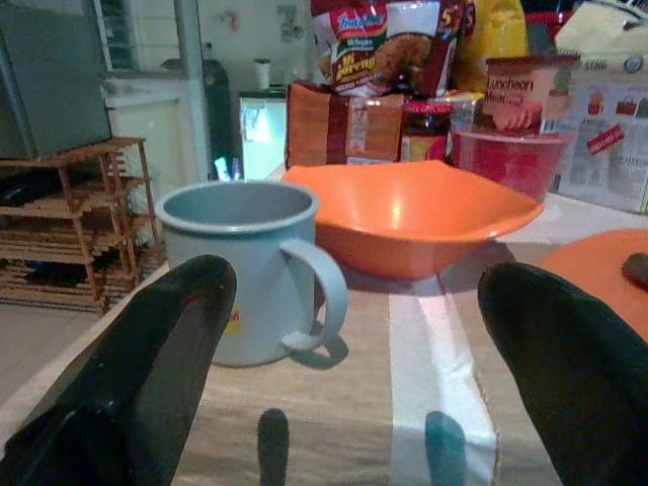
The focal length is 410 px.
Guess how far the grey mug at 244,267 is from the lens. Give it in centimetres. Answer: Around 19.0 cm.
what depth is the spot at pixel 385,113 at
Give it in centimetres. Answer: The camera is 53.5 cm from the spot at pixel 385,113.
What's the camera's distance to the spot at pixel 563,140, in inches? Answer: Maybe 16.7 in.
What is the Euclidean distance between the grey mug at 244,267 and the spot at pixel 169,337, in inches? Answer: roughly 4.9 in
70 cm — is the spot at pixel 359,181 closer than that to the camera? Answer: yes
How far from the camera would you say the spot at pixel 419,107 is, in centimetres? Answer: Maybe 48.9 cm.
